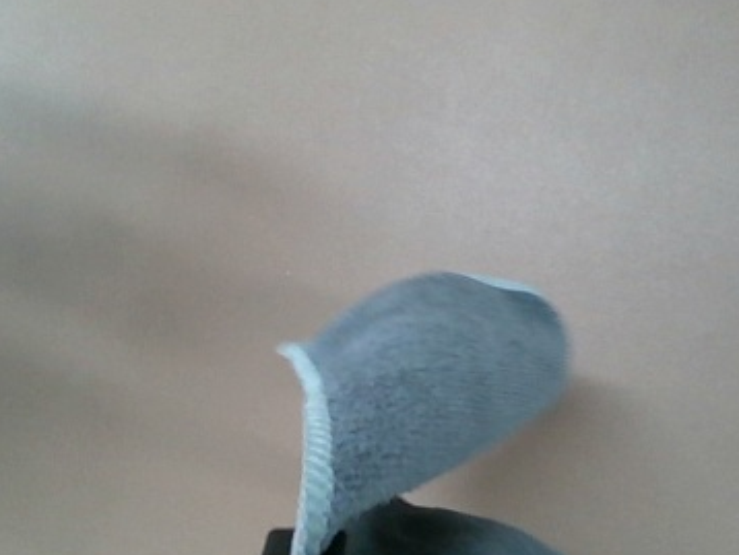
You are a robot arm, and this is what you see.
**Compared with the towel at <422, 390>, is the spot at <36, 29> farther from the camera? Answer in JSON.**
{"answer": true}

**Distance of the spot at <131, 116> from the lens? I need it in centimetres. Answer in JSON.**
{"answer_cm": 59.2}

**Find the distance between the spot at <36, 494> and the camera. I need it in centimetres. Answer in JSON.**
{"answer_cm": 58.9}

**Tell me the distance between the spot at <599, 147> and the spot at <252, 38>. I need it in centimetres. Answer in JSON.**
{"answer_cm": 25.2}

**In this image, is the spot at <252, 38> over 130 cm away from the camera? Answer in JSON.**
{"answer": false}

